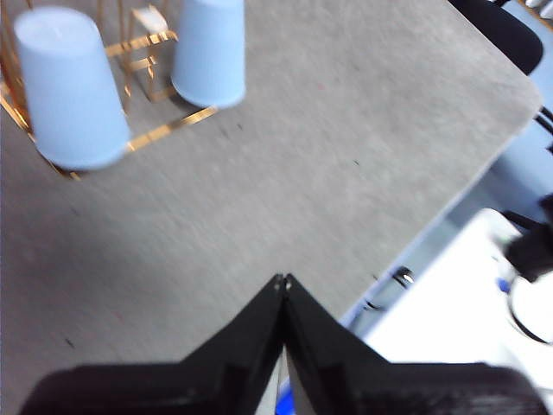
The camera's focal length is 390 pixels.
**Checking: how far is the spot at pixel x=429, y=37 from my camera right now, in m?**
0.745 m.

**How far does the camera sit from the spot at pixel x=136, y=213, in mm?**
404 mm.

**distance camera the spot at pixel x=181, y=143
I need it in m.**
0.460 m.

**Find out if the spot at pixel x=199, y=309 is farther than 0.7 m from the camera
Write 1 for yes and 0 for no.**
0

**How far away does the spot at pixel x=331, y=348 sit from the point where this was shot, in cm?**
8.3 cm.

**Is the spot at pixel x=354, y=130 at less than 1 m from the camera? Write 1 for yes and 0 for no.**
1

